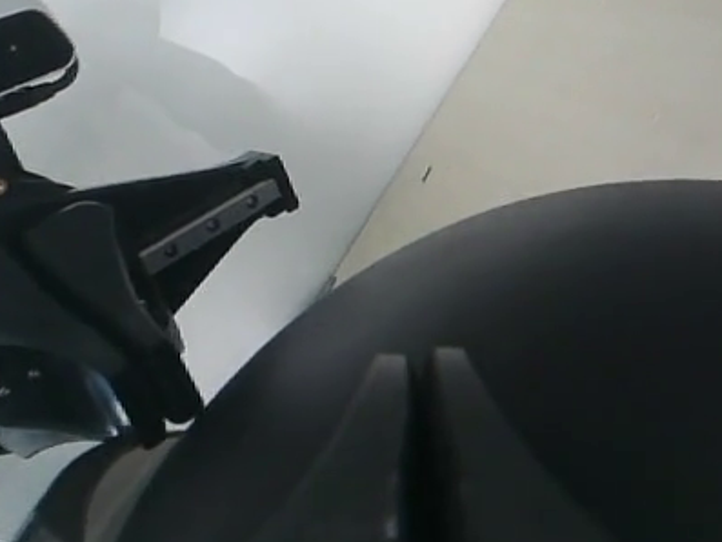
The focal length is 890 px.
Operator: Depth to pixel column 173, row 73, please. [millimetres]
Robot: 867 mm
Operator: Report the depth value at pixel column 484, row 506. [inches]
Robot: 3.3 in
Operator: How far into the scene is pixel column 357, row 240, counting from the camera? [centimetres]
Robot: 102.0 cm
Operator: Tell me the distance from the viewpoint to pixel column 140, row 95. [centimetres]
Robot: 86.2 cm
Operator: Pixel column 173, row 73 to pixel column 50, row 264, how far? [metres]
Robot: 0.656 m
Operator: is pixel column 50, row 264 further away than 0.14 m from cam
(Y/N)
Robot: Y
